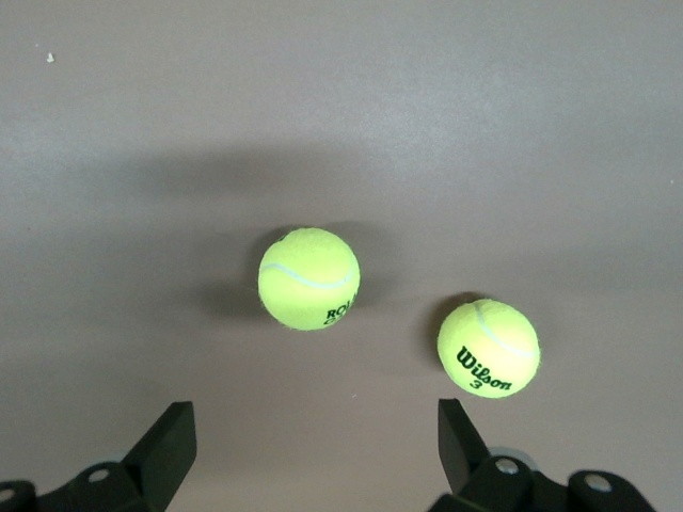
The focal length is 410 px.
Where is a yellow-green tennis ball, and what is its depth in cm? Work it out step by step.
Location: (310, 272)
Endpoints: (272, 315), (345, 242)
Apparent span = √((345 - 272)² + (315 - 242)²) = 103 px
Actual span ≈ 6.5 cm
Depth = focal length · actual span / apparent span = 410 · 6.5 / 103 = 25.9 cm
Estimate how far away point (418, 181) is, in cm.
29.4
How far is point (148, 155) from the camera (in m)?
0.283
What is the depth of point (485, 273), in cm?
31.3
